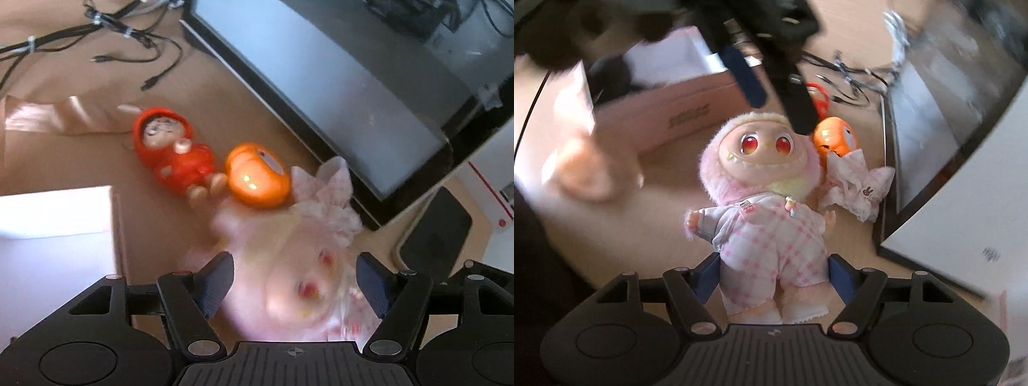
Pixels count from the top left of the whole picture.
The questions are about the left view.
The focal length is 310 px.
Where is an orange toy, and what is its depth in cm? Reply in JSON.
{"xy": [256, 180], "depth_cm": 23.2}
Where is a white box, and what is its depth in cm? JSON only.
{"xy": [37, 224], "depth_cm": 15.8}
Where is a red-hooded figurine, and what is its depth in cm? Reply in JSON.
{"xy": [169, 150], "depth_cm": 21.6}
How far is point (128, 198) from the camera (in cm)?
22.6
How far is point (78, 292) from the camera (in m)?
0.169
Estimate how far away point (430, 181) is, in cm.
22.2
